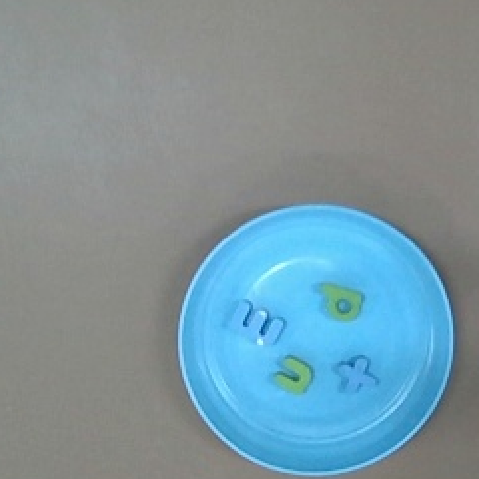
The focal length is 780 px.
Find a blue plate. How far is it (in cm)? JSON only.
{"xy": [314, 320], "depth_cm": 58.2}
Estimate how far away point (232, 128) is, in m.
0.570
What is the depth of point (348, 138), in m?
0.575
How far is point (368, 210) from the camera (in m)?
0.581
